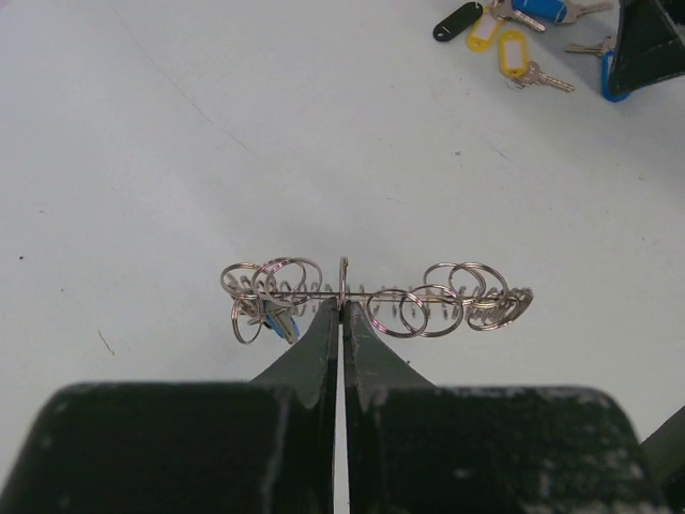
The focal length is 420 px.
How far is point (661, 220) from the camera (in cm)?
32.1
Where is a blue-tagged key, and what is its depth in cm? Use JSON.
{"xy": [605, 75], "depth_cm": 35.1}
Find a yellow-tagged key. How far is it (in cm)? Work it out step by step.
Pixel: (512, 42)
Endpoints: (498, 54), (527, 53)
Apparent size = sqrt((527 - 498)^2 + (54 - 53)^2) = 29 px
Physical size ≈ 2.5 cm
Distance = focal length * physical size / apparent size = 420 * 2.5 / 29 = 36.2 cm
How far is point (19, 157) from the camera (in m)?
0.398
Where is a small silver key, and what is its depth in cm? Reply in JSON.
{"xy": [533, 75], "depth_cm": 35.7}
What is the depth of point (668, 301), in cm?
30.7
